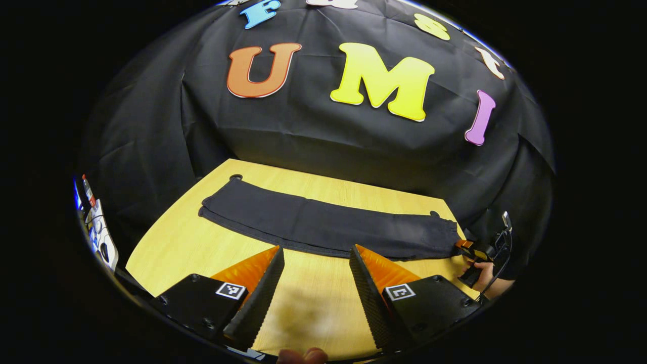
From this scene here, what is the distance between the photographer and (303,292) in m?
0.262

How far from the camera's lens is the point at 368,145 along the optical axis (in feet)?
1.786

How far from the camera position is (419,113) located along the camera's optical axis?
0.425 m

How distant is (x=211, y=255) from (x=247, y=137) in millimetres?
521

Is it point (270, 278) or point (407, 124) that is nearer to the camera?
point (270, 278)

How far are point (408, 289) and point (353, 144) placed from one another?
0.548 meters

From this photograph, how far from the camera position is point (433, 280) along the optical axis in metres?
0.064

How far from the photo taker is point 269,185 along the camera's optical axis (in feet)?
1.886

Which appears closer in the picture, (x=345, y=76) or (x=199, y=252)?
(x=199, y=252)

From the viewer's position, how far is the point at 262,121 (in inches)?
21.67

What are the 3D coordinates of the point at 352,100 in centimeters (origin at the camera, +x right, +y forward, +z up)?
(10.0, 45.9, 31.6)

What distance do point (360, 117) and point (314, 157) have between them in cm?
25.2

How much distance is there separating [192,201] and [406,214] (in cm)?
75.6

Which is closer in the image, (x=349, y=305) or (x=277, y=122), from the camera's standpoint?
(x=349, y=305)

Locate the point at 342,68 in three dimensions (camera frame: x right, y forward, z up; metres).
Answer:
(0.066, 0.397, 0.434)

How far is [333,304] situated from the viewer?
9.62 inches

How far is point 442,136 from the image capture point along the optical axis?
449mm

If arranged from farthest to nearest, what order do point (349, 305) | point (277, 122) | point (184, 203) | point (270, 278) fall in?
point (277, 122) → point (184, 203) → point (349, 305) → point (270, 278)

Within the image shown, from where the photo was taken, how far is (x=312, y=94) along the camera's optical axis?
0.471 metres

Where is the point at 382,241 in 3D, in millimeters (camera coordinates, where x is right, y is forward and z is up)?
(168, 405, -181)

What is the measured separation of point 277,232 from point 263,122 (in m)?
0.460

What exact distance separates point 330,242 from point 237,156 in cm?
60.4

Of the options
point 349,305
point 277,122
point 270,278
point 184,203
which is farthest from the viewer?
point 277,122
